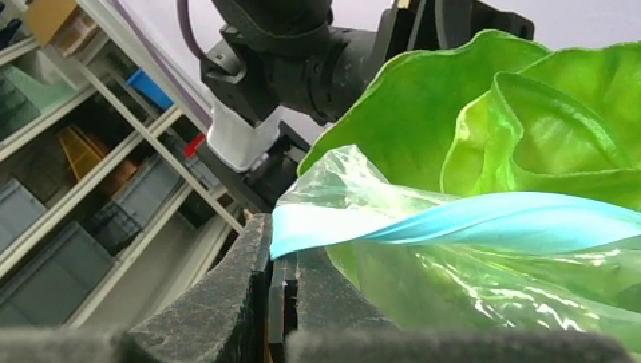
A string stretched from the spot at pixel <343, 111> to the spot at pixel <390, 352> would measure 0.28 m.
The spot at pixel <138, 138> sits 2.64 m from the camera.
As far as I can tell, the spot at pixel <111, 158> is 2.52 m from the camera.
Along the camera's viewing axis, the spot at pixel <27, 202> is 2.12 m out.
Looking at the spot at pixel <150, 247> and the spot at pixel <12, 235>, what sits nearer the lens is the spot at pixel <12, 235>.
As the crow flies, the spot at pixel <111, 158> to the spot at pixel <138, 138> is 0.17 m.
From the camera's viewpoint, the closer of the spot at pixel <343, 111> and the spot at pixel <390, 352> is the spot at pixel <390, 352>.
